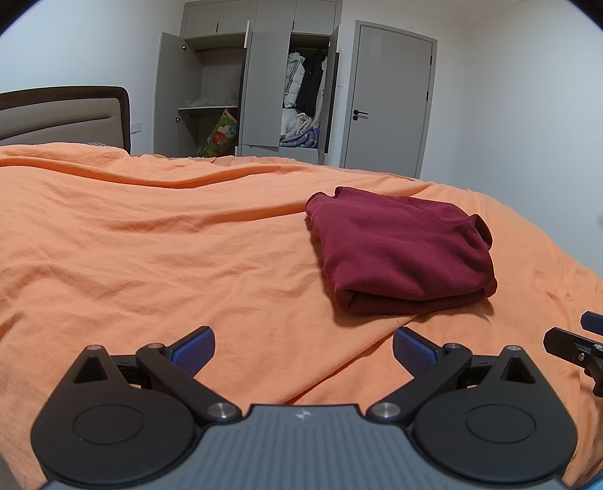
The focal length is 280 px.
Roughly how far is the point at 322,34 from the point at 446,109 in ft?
5.232

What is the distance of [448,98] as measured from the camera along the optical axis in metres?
2.486

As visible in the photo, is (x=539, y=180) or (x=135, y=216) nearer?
(x=135, y=216)

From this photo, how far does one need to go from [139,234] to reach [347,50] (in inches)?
119.91

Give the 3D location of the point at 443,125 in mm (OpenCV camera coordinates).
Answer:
(1537, -1539, 2642)

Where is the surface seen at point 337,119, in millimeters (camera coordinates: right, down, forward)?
(325, -1503, 2695)

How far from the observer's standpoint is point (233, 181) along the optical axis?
629mm

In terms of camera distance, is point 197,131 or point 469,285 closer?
point 469,285

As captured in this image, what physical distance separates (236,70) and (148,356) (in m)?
3.842

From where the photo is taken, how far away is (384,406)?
0.066m

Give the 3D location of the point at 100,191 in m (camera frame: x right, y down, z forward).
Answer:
(-0.345, -0.119, 0.367)

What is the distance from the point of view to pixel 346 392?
173 millimetres

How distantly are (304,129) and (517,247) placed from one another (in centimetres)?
269.3

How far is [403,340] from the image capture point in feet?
0.415

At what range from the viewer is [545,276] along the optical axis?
39.5 cm

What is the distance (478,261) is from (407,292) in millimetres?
95

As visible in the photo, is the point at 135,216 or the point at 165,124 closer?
the point at 135,216

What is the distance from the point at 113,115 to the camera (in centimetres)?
146.7

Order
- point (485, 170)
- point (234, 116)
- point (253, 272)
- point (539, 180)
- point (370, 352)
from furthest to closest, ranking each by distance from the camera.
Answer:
point (234, 116) → point (485, 170) → point (539, 180) → point (253, 272) → point (370, 352)

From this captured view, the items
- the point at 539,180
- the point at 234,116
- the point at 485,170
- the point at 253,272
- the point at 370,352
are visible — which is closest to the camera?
the point at 370,352

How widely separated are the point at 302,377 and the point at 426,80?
10.934ft

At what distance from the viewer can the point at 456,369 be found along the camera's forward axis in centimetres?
7.9

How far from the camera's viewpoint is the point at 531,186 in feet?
5.115
